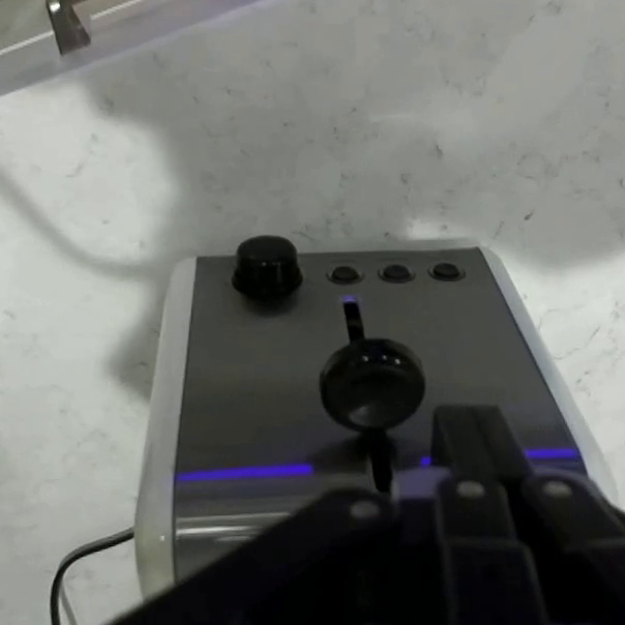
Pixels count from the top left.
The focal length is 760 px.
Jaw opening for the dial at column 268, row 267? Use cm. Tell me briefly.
About 3 centimeters, judging by the image.
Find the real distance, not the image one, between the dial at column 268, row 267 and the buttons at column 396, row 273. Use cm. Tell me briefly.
My estimate is 6 centimeters.
